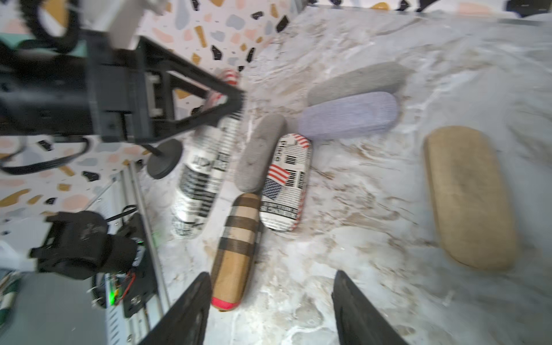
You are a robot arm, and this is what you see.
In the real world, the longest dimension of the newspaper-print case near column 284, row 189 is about 158 millimetres.
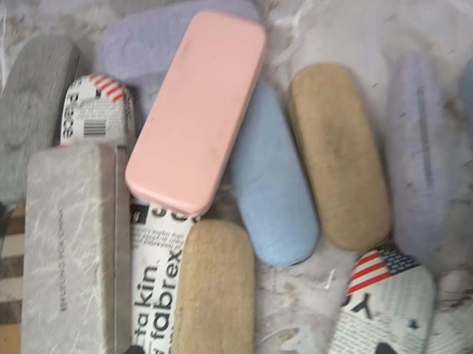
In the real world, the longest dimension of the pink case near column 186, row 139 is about 163 millimetres.
